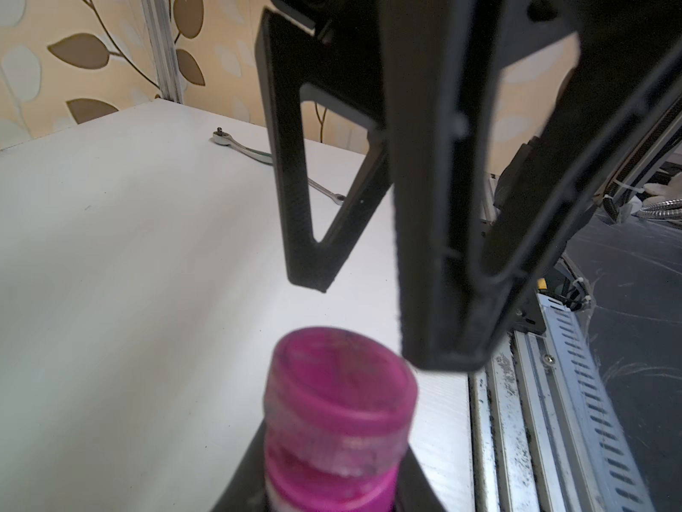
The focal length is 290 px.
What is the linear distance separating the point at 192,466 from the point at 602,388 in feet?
1.207

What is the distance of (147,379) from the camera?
0.225 meters

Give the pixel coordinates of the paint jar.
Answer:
[327, 490]

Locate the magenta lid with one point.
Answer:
(340,390)

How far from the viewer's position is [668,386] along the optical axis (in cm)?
30.1

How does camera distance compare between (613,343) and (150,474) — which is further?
(613,343)

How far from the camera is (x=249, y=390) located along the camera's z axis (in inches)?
9.12

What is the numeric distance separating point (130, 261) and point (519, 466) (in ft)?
1.333

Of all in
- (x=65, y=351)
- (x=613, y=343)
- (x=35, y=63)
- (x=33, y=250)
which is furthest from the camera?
(x=35, y=63)

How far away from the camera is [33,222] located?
32.2 centimetres

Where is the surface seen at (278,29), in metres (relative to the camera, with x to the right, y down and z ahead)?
(-0.020, -0.066, 0.088)

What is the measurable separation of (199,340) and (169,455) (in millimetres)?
84

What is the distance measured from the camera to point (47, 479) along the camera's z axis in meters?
0.174

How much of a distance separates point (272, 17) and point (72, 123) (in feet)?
2.195

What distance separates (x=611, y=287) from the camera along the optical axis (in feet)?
1.313

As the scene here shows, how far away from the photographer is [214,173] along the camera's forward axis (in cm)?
45.5

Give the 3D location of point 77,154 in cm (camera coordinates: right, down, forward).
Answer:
(-41.9, -15.1, 43.5)

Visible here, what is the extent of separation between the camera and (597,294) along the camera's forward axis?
0.386 meters

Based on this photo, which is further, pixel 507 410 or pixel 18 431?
pixel 507 410
